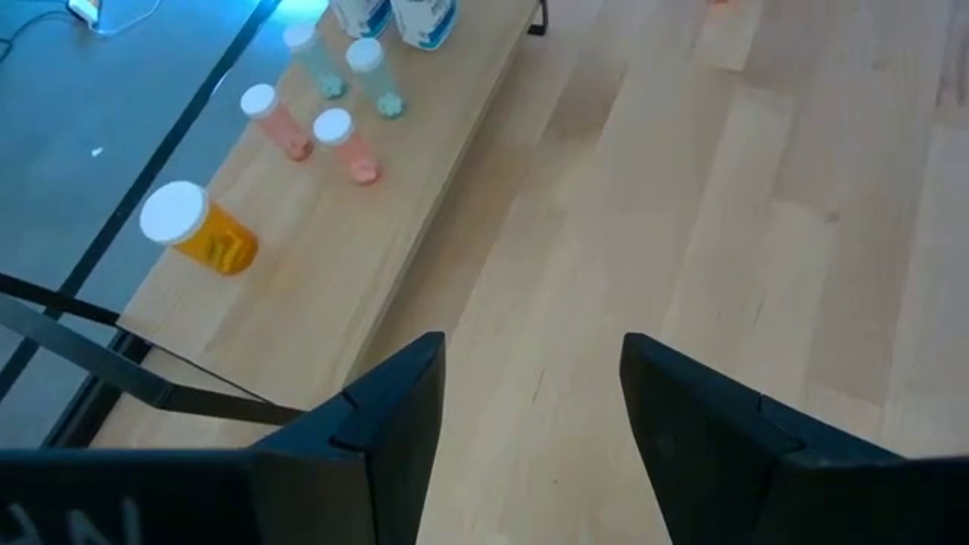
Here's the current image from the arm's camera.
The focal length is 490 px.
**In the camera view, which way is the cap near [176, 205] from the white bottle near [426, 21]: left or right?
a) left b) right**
a) left

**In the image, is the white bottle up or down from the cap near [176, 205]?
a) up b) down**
a) up

